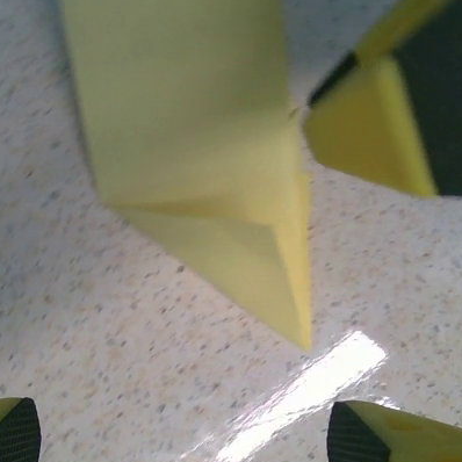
Operator: Sighting down the gripper, is the paper at (180, 58) within 2.5 cm of that line? (Y/N)
Robot: N
Operator: Is the paper at (180, 58) still farther away than 20 cm along the line the tool tip is pointing? (Y/N)
Robot: N
